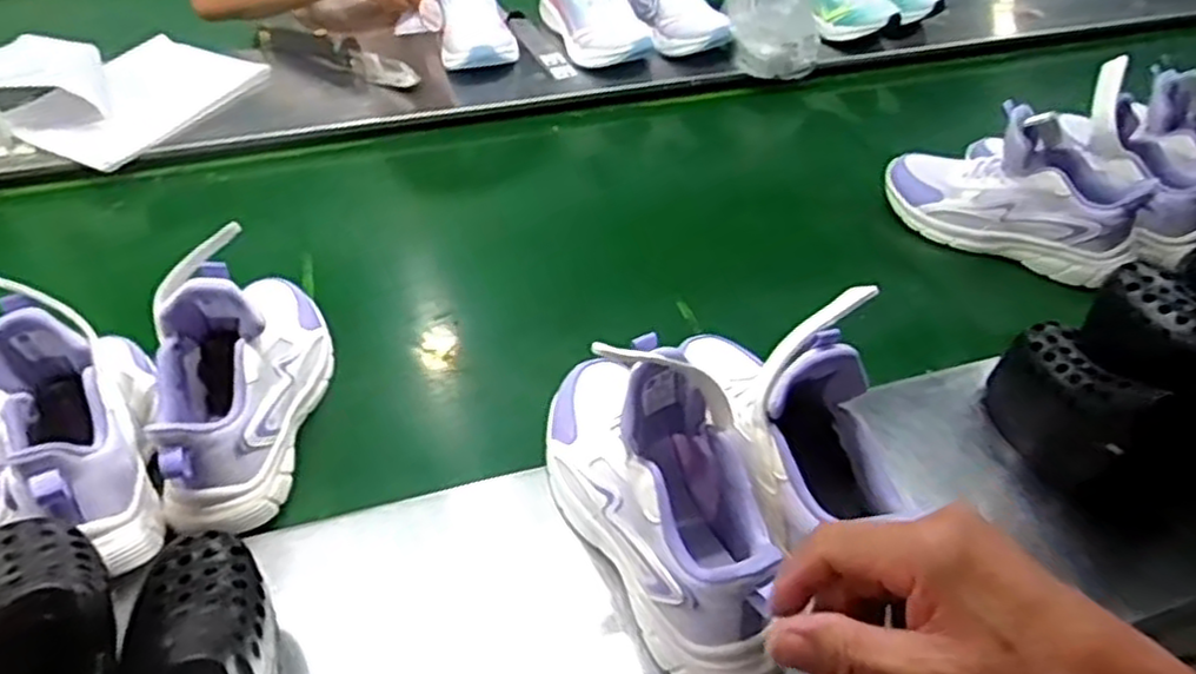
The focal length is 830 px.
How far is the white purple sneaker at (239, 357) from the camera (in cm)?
62.8
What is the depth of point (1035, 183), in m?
0.771
